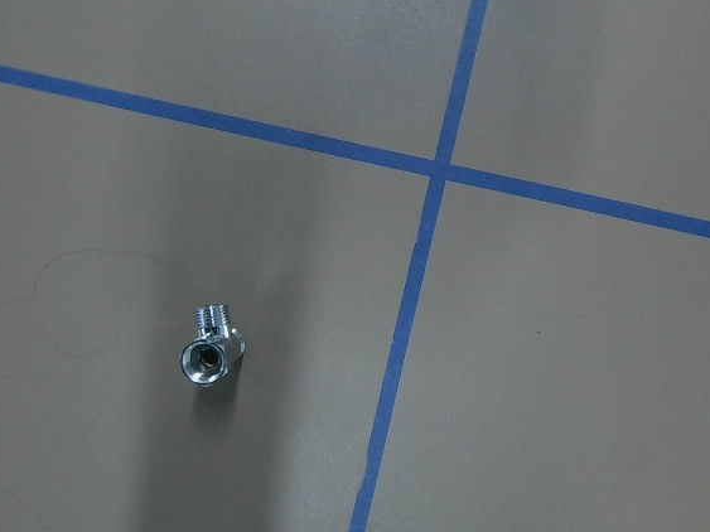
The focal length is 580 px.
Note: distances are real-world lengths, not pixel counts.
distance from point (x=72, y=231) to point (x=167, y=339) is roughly 9 cm
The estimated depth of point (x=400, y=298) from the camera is 36 cm.
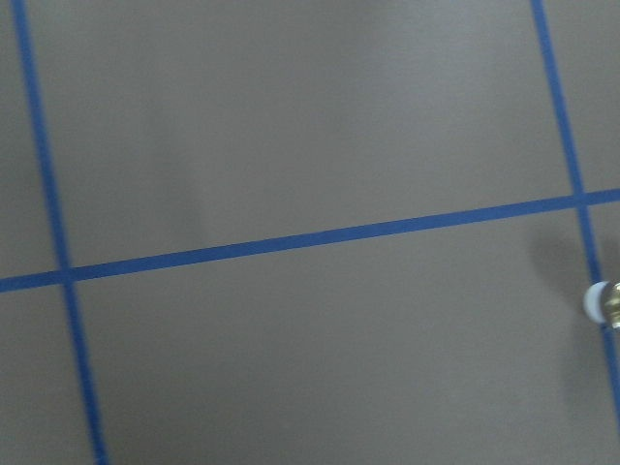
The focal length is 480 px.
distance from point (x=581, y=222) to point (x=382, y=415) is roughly 23 cm
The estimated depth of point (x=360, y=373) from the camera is 38 cm.
